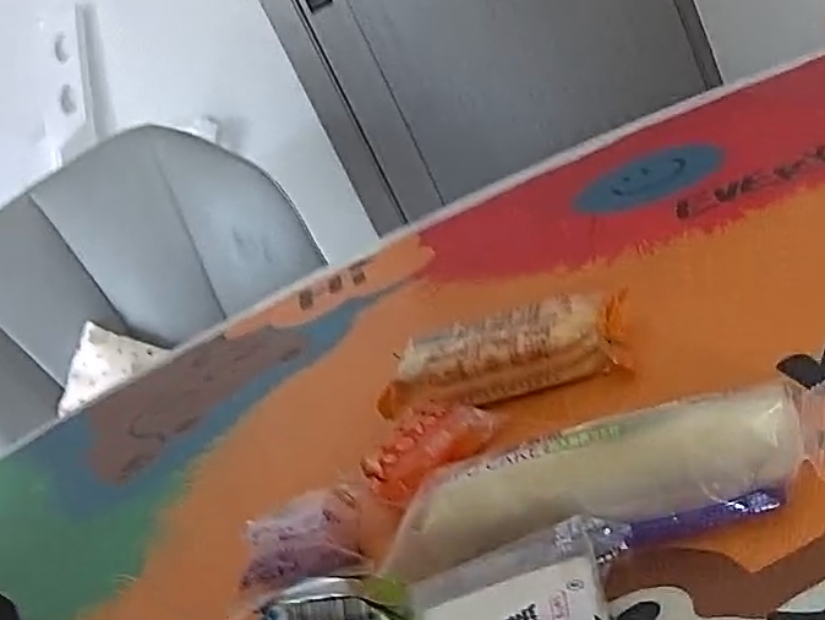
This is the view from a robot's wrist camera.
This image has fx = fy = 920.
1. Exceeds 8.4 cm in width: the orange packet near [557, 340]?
Nope.
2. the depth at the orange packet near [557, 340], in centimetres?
34.8 cm.
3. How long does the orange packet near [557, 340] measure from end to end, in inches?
3.8 in.
